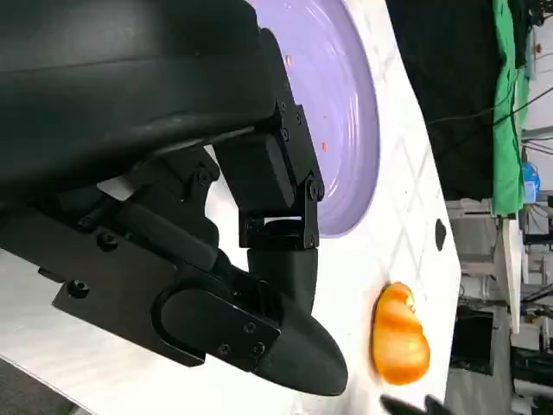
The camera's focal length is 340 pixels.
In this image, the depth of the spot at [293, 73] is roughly 25.4 cm.
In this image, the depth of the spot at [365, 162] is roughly 31.7 cm.
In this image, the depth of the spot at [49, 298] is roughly 13.1 cm.
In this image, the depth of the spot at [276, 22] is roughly 23.9 cm.
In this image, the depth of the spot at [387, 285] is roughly 40.5 cm.
